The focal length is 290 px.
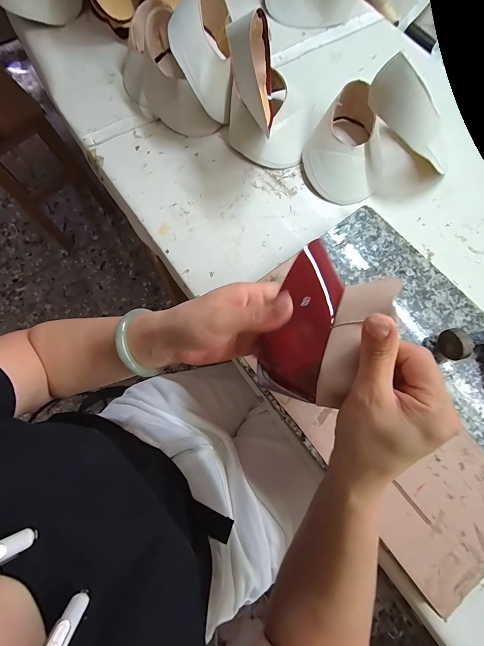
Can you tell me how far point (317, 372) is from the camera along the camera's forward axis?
212 mm

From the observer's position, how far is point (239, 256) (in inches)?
16.31

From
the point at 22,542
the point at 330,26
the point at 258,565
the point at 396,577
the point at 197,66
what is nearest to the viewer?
the point at 22,542

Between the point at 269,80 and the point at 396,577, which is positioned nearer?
the point at 396,577

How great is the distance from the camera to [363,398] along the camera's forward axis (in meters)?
0.185

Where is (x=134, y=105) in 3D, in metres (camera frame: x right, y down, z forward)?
(-0.183, -0.370, 0.490)

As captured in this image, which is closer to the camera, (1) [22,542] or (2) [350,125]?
(1) [22,542]

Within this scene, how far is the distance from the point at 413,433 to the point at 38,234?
1511 millimetres

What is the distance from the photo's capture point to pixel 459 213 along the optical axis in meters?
0.433

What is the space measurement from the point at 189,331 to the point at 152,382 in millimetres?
290

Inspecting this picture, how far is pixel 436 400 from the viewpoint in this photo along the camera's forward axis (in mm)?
173

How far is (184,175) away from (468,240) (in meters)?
0.437

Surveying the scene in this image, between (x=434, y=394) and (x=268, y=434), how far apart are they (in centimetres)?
28.5

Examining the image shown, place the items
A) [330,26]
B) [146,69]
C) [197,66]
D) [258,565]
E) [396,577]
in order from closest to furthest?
1. [396,577]
2. [258,565]
3. [197,66]
4. [146,69]
5. [330,26]

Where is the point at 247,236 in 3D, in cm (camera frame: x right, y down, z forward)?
(0.7, -12.7, 42.1)

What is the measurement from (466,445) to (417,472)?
65mm

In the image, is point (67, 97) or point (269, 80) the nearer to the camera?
point (269, 80)

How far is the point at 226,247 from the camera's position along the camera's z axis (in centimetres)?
41.6

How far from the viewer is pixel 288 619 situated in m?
0.241

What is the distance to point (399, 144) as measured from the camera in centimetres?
47.5

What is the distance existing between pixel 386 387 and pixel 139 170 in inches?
18.34

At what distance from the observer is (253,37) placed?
40.3 cm

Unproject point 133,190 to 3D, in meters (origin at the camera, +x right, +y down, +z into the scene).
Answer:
(-0.168, -0.204, 0.444)
